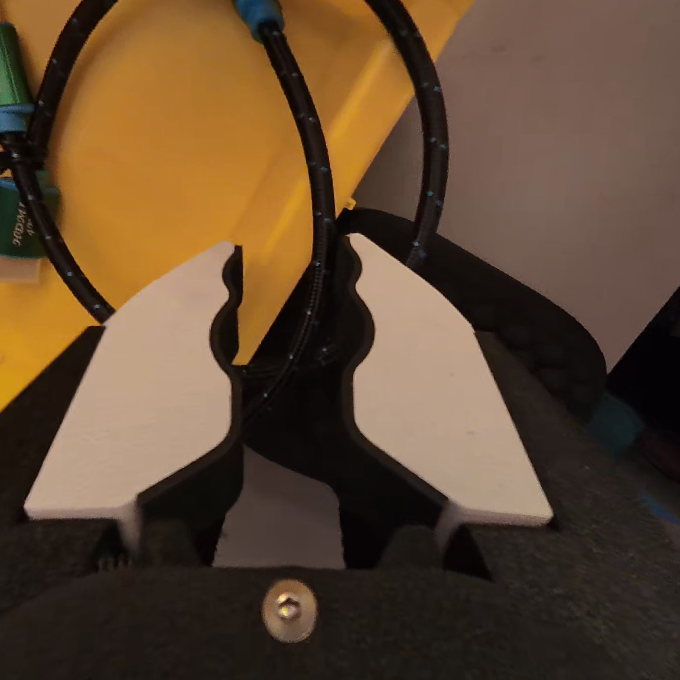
Measured in 3D, the distance from point (332, 6) to point (519, 69) is 7.9 centimetres.
From the viewpoint of this photo, point (519, 69) is 18.1 centimetres away.
Looking through the camera, point (551, 483) is about 7.3 centimetres away.
The z-distance from the camera to point (415, 237) is 13.0 centimetres.
Point (517, 61) is at a depth of 17.9 centimetres.
Seen from the camera, point (449, 194) lies at a depth of 19.9 centimetres.
